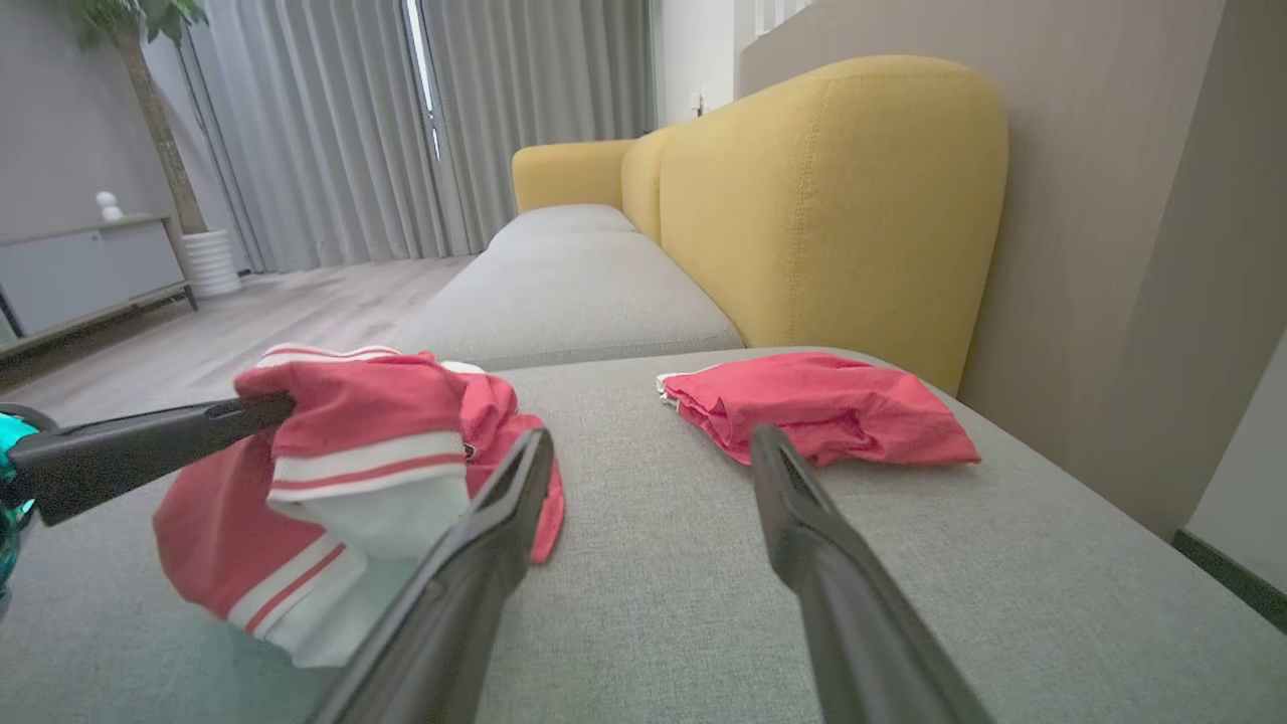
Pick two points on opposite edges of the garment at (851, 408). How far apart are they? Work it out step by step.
Physical size ≈ 18.4 cm
Edges: (679, 411), (946, 407)
Size in the image = √((946 - 679)² + (411 - 407)²) = 267 px
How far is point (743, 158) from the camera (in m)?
0.773
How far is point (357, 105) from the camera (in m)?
3.172
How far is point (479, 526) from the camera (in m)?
0.084
